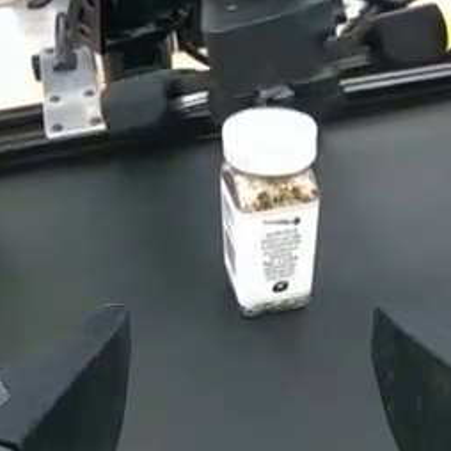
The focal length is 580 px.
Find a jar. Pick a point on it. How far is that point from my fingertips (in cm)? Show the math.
Where the fingertips would meet: pixel (253, 339), depth ≈ 11.0 cm
Jar: pixel (269, 185), depth ≈ 27.2 cm
Forward = object depth - fingertip depth = 27.2 - 11.0 = 16.2 cm
Right of the fingertips ≈ 2.2 cm
Down from the fingertips ≈ -4.4 cm
Straight-line distance = sqrt(forward^2 + right^2 + down^2) = sqrt(16.2^2 + 2.2^2 + (-4.4)^2) = 16.9 cm
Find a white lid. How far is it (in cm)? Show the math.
Pixel: (269, 134)
Edges: (222, 141), (316, 141)
Span in the image = 316 - 222 = 94 px
Actual span ≈ 4.4 cm
Distance from the camera = focal length * actual span / span in the image = 580 * 4.4 / 94 = 27.1 cm
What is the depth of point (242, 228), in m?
0.286
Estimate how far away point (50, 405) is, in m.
0.067
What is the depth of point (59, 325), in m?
0.328
